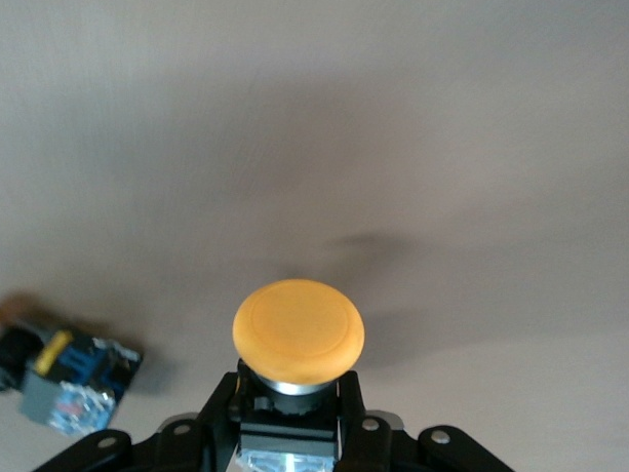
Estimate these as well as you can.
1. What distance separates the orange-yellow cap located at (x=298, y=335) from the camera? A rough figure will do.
118mm
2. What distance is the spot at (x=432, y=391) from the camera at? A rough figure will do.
192mm
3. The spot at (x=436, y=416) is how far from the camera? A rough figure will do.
200mm
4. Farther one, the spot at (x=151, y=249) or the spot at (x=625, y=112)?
the spot at (x=151, y=249)
